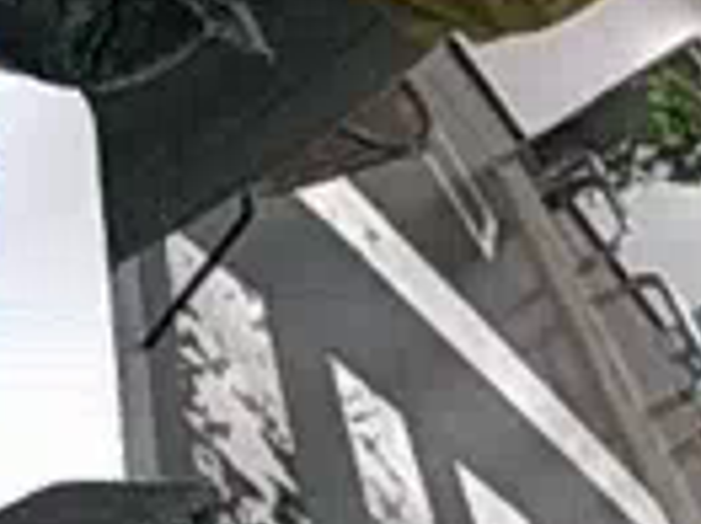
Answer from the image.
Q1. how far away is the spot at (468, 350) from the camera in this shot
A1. Roughly 5.13 meters.

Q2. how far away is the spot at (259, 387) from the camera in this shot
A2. Roughly 3.01 meters.

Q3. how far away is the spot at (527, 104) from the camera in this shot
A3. Roughly 9.57 meters.

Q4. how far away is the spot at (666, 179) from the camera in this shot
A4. Roughly 8.91 meters.

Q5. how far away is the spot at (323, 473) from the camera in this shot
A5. Roughly 3.02 meters.

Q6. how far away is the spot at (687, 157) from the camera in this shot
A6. Roughly 8.83 meters.

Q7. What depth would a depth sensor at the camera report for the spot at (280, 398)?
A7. 3.07 meters from the camera.

